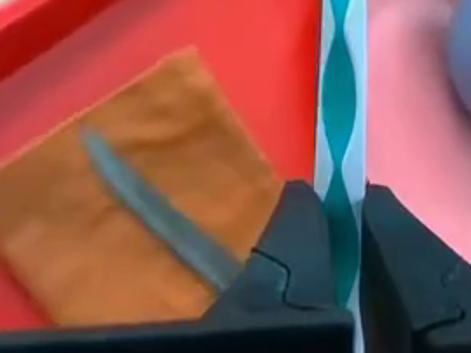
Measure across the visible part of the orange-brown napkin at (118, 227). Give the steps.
True size ≈ 12.1 cm
Endpoints: (27, 287), (251, 142)
Size in the image = √((251 - 27)² + (287 - 142)²) = 267 px
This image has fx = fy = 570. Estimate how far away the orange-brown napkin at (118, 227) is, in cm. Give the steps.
Depth = focal length × true size / size in the image = 570 × 12.1 / 267 = 25.8 cm
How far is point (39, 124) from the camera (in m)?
0.248
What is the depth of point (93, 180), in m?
0.247
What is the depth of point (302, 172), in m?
0.319
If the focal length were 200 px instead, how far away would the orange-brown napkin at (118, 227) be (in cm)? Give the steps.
Depth = focal length × true size / size in the image = 200 × 12.1 / 267 = 9.1 cm
